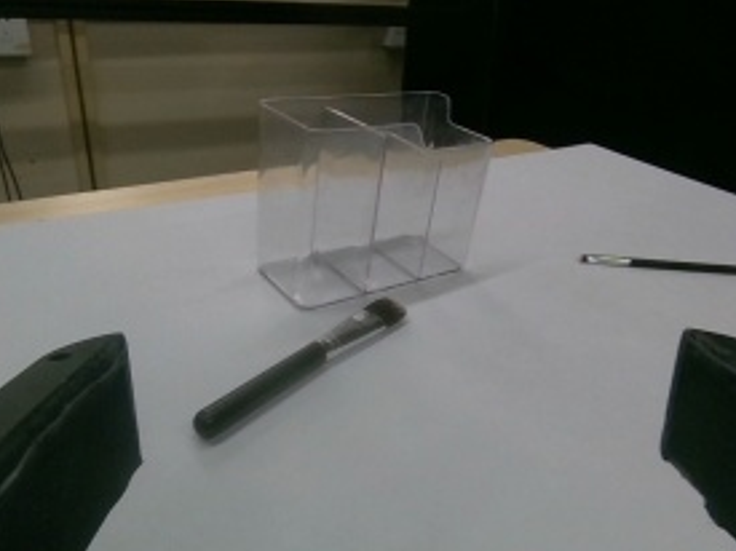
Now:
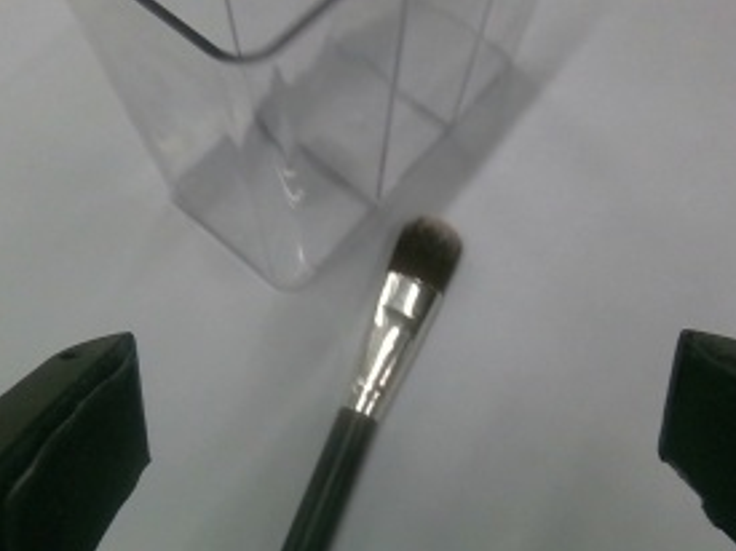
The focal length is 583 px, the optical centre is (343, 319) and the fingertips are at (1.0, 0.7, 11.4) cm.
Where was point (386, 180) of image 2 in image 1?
[370, 283]
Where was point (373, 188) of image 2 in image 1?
[362, 284]
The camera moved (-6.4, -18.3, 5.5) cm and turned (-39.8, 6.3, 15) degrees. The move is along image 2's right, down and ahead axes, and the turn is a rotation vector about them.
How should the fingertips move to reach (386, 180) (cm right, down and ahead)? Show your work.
Match in image 1: (370, 283)
Lens distortion: small
Corrected for the turn = (370, 283) rotated by (39.8, -6.3, -15) degrees = (219, -224)
Parallax in y = -224 − 180 = -404 px
Pixels from centre = -224 − 319 = -543 px
Depth = (focal length × move down − pixels from centre × move ahead) ÷ parallax = (583 × (-18.3) − (-543) × 5.5) ÷ (-404) = (-10668.9 − (-2986.5)) ÷ (-404) = -7682.4 ÷ (-404) = 19.0 cm
Right of the camera = (x − centre x) × depth ÷ focal length = (386 − 343) × 19.0 ÷ 583 = 1.4 cm
Down from the camera = (y − centre y) × depth ÷ focal length = (180 − 319) × 19.0 ÷ 583 = -4.5 cm
From the fingertips = (right, down, depth) − fingertips = (1.4, -4.5, 19.0) − (1.0, 0.7, 11.4) = (0.4, -5.2, 7.6) cm
Between the fingers? no
